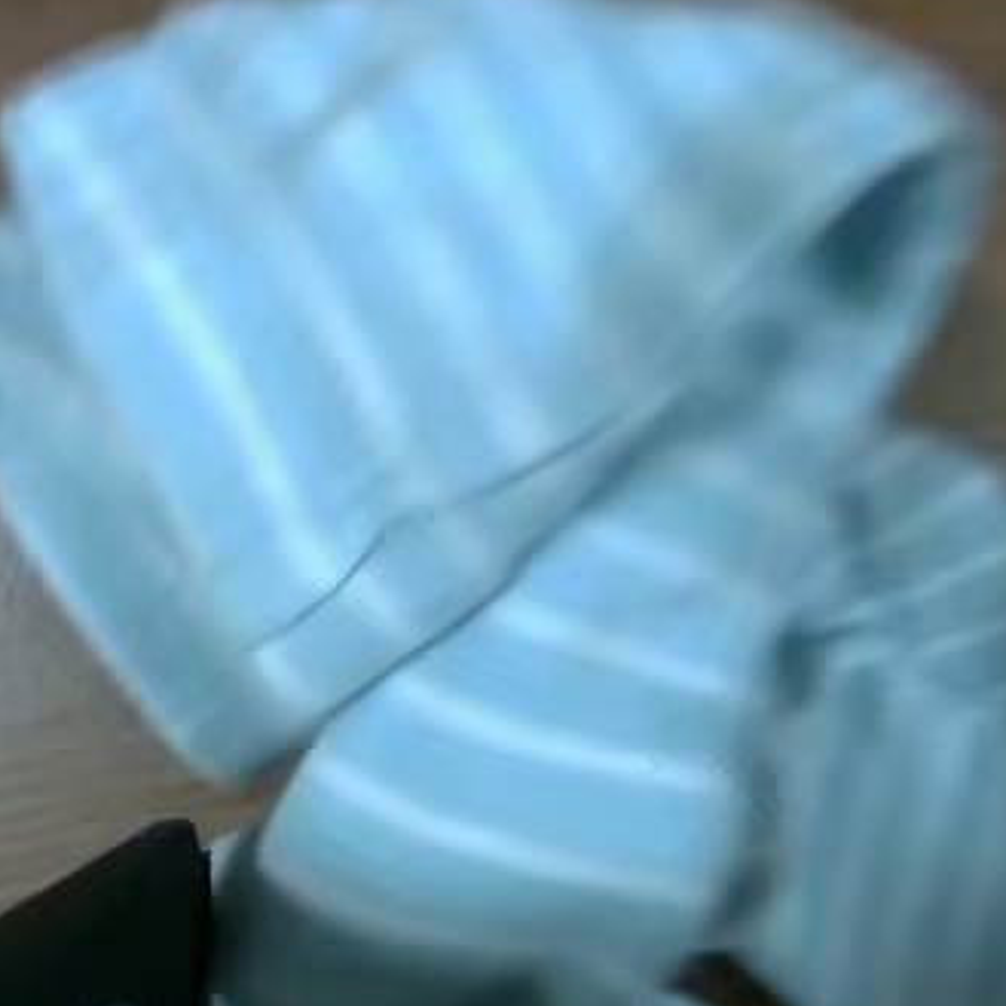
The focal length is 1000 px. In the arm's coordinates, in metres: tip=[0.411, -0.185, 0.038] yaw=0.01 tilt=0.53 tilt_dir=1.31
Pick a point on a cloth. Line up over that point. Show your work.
Cloth: pixel (417, 334)
Going straight down, the gripper lands at: (622, 867)
Error right in the picture ≈ -0.020 m
Error up in the picture ≈ 0.051 m
Picture right, in the arm's axes = (cos(yaw), sin(yaw)) = (cos(0.01), sin(0.01)) = (1.000, 0.010)
Picture up, in the arm's axes = (-sin(yaw), cos(yaw)) = (-0.010, 1.000)
Move = error right × picture right + error up × picture up = -0.020 × (1.000, 0.010) + 0.051 × (-0.010, 1.000) = (-0.021, 0.051) m
Goal = tip + move = (0.411, -0.185) + (-0.021, 0.051) = (0.390, -0.134) m
Length of the move = √((-0.021)² + 0.051²) = 0.055 m
Lined up before moving (within 0.02 m)? 0.055 ≥ 0.02, so no
